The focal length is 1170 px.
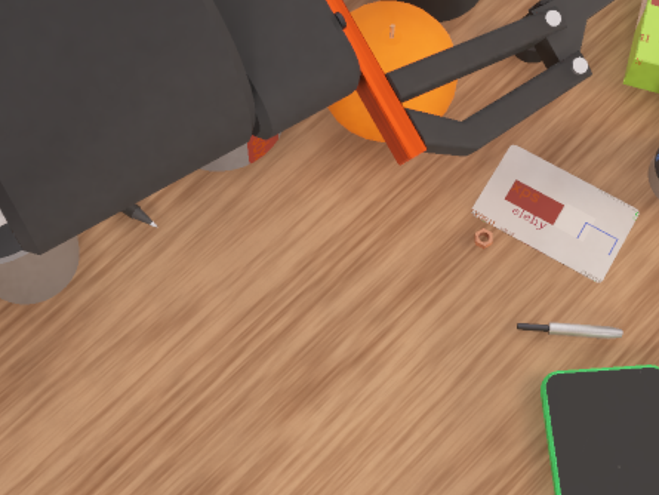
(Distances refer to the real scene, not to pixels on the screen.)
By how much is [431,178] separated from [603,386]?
0.157 m

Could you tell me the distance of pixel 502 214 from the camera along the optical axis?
68.5 centimetres

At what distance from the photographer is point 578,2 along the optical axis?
328 mm

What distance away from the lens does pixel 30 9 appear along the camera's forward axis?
10.73 inches

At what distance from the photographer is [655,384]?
639 mm

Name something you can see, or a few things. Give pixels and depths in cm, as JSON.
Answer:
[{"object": "card", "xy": [556, 212], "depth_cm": 68.6}]

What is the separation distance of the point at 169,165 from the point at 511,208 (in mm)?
422

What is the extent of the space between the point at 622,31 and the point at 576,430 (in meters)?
0.263

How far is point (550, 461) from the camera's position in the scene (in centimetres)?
62.8

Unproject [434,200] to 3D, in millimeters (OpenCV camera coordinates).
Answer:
(62, -27, 689)

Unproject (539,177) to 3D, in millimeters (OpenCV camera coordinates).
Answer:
(125, -42, 695)

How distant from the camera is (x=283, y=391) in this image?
64.4 cm

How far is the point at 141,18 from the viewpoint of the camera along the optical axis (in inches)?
10.77

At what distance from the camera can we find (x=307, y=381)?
64.6cm
